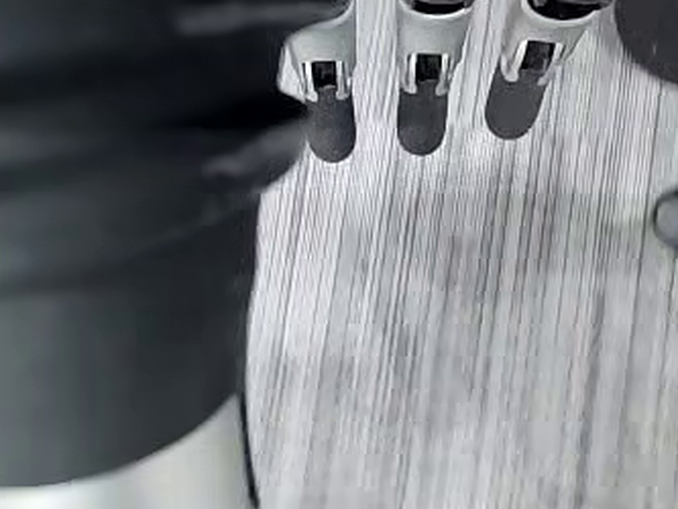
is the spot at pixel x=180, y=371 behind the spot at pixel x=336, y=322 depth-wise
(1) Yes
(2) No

2

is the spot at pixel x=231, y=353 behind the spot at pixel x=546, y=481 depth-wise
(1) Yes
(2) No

2

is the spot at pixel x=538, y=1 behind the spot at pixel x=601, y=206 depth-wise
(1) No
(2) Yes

1

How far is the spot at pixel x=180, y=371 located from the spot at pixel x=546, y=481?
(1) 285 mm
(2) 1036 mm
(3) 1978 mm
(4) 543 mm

4

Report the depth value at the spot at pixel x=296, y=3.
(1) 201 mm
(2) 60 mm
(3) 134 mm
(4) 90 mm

2

